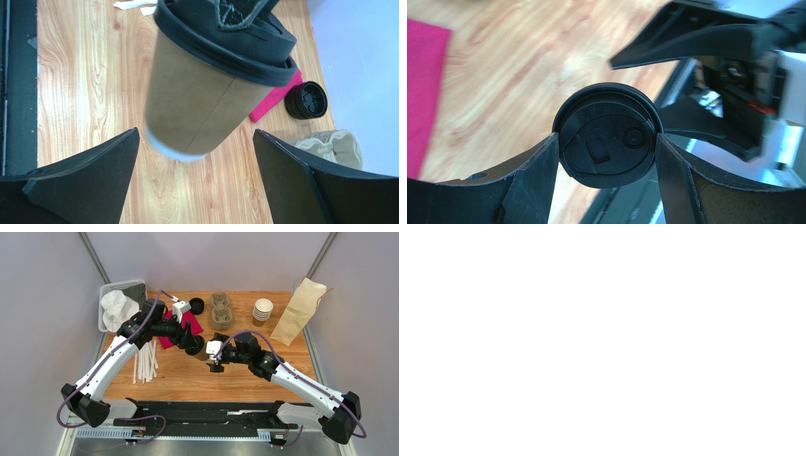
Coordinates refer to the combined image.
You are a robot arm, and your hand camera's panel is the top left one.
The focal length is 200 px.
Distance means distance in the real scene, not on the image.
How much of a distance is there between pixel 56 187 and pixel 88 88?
0.293 metres

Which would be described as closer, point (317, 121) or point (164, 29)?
point (164, 29)

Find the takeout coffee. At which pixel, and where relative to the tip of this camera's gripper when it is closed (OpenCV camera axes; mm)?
(196, 107), offset (1, -19, -37)

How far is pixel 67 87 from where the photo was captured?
309 mm

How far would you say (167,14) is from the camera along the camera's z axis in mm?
92

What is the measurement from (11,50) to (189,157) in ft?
1.073

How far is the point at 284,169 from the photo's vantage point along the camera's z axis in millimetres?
100

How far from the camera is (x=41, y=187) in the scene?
0.058 meters

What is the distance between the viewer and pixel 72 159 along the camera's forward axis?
0.299 feet

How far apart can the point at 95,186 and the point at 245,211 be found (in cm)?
38.4

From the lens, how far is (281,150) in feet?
0.335

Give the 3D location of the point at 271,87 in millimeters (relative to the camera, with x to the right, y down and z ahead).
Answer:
(38, -12, 103)

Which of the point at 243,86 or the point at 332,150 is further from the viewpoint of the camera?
the point at 332,150

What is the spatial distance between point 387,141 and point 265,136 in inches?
21.87

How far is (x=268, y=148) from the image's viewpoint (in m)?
0.122

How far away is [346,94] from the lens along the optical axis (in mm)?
558

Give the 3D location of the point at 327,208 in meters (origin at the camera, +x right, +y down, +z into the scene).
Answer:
(0.044, 0.033, 0.066)
